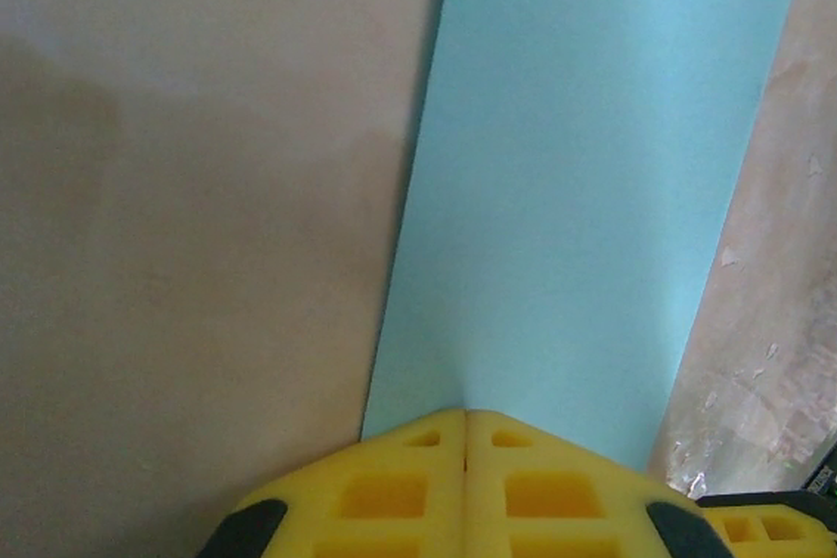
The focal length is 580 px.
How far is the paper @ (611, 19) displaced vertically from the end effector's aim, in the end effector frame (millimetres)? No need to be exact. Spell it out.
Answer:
Up sixty-two millimetres
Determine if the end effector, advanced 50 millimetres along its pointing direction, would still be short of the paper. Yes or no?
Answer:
No
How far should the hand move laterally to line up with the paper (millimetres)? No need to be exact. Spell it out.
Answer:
Right twenty-two millimetres
